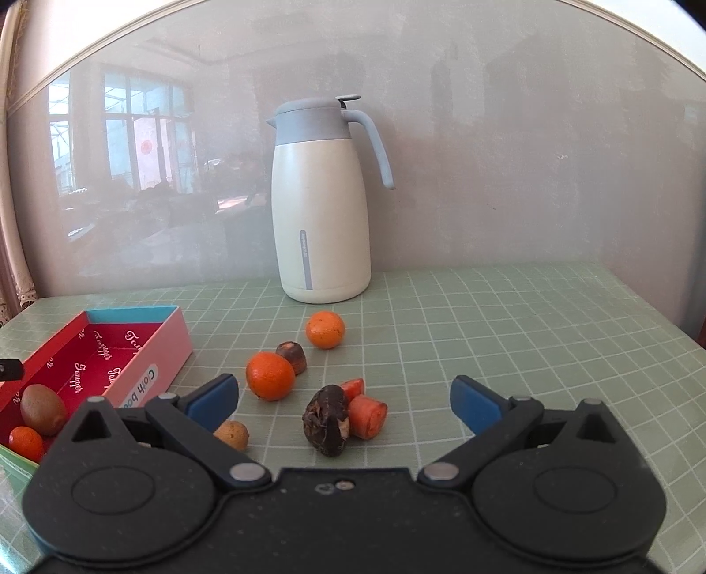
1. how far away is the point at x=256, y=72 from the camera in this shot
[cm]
42.3 centimetres
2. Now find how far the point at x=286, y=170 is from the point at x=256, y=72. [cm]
22.1 centimetres
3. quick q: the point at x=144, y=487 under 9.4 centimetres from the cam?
yes
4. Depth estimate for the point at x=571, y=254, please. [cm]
50.9 centimetres
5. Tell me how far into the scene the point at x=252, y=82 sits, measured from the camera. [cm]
43.1 centimetres
